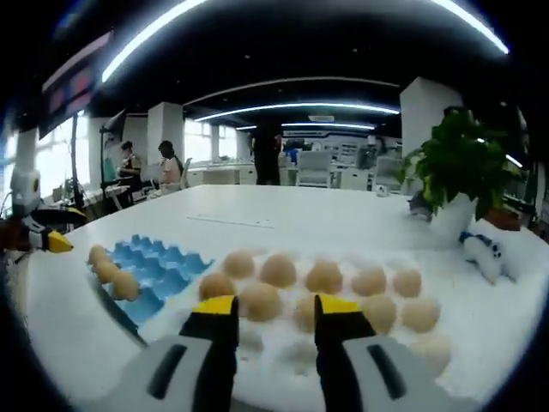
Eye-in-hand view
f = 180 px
> What's farther from the viewpoint: the egg at (259, 301) or pixel (318, 112)?
pixel (318, 112)
> What's farther from the viewpoint: pixel (297, 235) or pixel (199, 283)?
pixel (297, 235)
> What's farther from the viewpoint: pixel (146, 131) or pixel (199, 120)?
pixel (199, 120)
